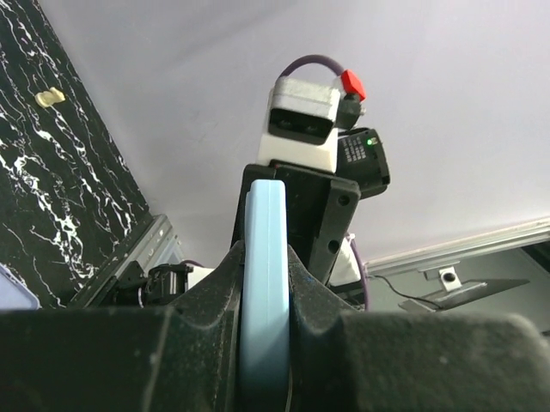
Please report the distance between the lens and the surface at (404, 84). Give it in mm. The z-distance from the camera to the surface at (404, 84) is 647 millimetres.
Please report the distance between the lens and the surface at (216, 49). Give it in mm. The z-distance from the camera to the surface at (216, 49) is 652 millimetres.
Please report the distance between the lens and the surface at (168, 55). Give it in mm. The z-distance from the camera to the surface at (168, 55) is 666 millimetres.
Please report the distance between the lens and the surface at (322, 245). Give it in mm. The z-distance from the camera to the surface at (322, 245) is 230 millimetres.
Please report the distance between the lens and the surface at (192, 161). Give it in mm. The z-distance from the camera to the surface at (192, 161) is 766 millimetres.
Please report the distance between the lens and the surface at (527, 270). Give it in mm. The z-distance from the camera to the surface at (527, 270) is 3013 millimetres.
